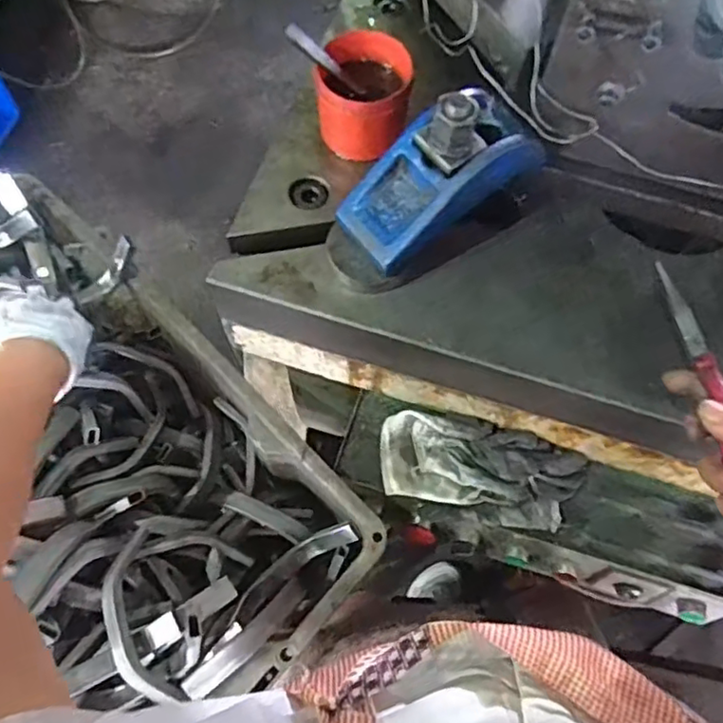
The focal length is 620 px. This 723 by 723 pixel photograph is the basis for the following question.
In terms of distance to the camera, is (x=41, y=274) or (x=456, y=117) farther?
(x=41, y=274)

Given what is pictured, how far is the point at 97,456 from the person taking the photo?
23.23 inches

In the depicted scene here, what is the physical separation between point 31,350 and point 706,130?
0.52 metres

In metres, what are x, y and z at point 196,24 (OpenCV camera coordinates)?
(-0.467, -0.958, 1.812)

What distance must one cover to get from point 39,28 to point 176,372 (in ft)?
5.22

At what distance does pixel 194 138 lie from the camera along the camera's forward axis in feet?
5.47

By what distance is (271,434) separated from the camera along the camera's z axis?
59.1 centimetres

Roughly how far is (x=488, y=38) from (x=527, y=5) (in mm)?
54

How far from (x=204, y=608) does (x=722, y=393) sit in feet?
1.39

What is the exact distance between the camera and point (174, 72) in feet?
5.84

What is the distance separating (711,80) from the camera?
1.395 ft

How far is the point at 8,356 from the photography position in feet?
1.46

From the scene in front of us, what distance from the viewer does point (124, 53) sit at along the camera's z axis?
178.9cm

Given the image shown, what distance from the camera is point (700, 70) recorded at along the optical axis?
42.2cm

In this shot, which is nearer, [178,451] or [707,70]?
[707,70]

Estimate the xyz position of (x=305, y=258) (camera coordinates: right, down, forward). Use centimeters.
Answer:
(-4.6, -8.5, 51.9)

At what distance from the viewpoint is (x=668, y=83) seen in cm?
43.4

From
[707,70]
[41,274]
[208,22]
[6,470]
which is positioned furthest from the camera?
[208,22]

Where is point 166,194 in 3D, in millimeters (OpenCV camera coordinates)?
(-494, -423, 1601)

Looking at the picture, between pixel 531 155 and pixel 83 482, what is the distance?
488 millimetres

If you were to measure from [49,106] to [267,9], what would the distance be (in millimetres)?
654

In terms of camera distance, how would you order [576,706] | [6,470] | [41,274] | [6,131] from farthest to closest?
[6,131], [41,274], [6,470], [576,706]

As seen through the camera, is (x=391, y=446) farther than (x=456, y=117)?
Yes
